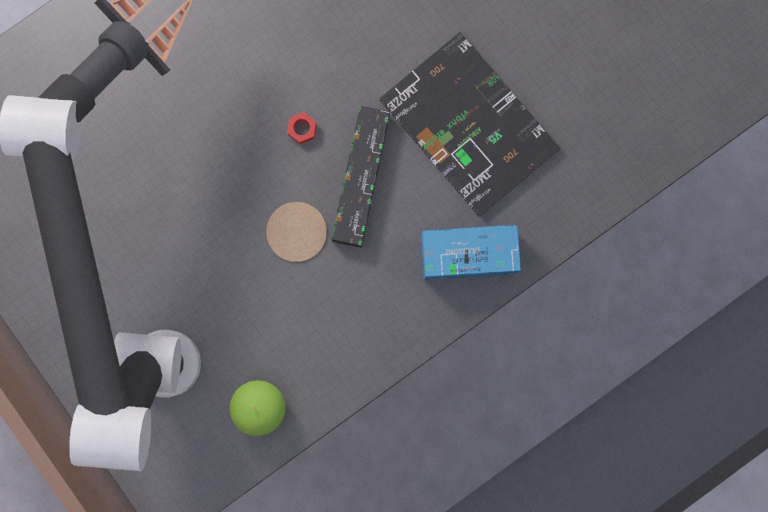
The box near column 360, row 177 is more remote from the camera than the spot at pixel column 90, row 94 by 0.9 ft.
From the look of it, the book near column 470, row 124 is 6.2 ft from the camera.
Measured in 3D, the distance from the book near column 470, row 124 to the box near column 360, row 177 is 0.6 ft.
The depth at the coaster near column 296, row 231 is 6.2 ft.
Between the spot at pixel column 344, row 178 and the coaster near column 296, row 231, the distance is 0.3 ft.
From the viewpoint of this photo, the spot at pixel column 405, row 102 is 6.2 ft away.
